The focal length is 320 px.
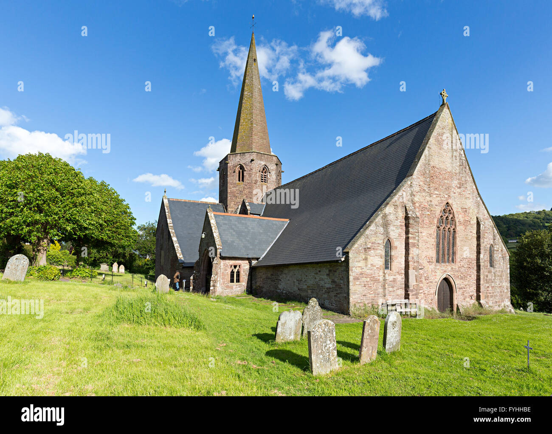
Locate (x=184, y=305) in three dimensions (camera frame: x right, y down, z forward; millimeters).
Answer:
(-3923, 3760, 13531)

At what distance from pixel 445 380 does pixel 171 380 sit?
6.08 meters

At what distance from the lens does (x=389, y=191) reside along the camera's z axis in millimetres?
19203

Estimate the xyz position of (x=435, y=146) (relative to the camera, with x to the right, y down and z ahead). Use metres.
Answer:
(10.10, -4.45, 20.08)

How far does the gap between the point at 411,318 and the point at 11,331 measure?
53.9 ft

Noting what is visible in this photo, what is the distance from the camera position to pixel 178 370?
7.20 m

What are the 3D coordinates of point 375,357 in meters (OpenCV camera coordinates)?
(2.70, 3.80, 8.57)

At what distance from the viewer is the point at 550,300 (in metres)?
29.6

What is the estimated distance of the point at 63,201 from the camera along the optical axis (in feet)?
89.4

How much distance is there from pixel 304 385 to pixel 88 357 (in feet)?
17.2

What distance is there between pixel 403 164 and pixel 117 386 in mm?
19121

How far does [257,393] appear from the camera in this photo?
20.2 feet

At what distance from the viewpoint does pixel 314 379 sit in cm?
717

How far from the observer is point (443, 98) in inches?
821

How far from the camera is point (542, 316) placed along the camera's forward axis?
2033 cm

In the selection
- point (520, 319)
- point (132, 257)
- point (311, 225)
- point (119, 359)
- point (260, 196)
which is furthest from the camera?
point (132, 257)

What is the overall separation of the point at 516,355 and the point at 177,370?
9.72 metres

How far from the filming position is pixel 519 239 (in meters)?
34.2

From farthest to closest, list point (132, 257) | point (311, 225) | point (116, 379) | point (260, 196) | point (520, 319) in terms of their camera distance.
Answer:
point (132, 257) > point (260, 196) > point (311, 225) > point (520, 319) > point (116, 379)

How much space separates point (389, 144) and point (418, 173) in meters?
4.77

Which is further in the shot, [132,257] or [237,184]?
[132,257]

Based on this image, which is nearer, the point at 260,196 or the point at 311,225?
the point at 311,225

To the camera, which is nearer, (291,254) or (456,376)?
(456,376)
